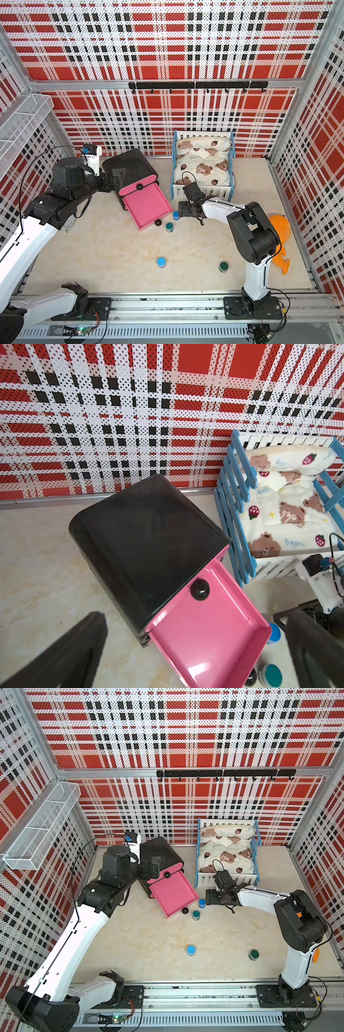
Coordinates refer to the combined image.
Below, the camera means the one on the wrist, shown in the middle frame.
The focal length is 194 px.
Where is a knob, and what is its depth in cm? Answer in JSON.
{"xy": [199, 588], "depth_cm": 28.8}
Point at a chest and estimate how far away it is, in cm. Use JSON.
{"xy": [148, 534], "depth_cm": 29.7}
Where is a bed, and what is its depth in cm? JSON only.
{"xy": [235, 484], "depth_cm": 47.5}
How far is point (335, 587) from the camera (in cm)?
33.9
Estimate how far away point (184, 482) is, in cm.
66.7
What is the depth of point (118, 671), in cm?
34.2
